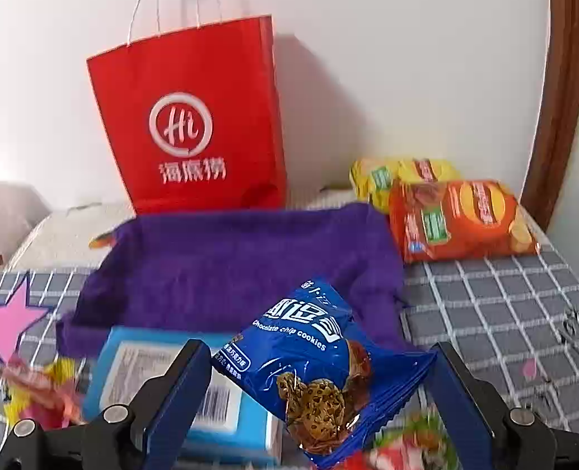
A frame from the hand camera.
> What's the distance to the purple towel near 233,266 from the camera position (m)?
About 0.405 m from the camera.
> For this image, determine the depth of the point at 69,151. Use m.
That's 0.535 m.
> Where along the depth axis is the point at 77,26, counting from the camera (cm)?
That's 40.5 cm.
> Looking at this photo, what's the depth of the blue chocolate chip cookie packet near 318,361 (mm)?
101 mm.
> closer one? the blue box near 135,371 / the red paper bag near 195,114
Should be the blue box.
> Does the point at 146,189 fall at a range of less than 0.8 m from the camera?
yes
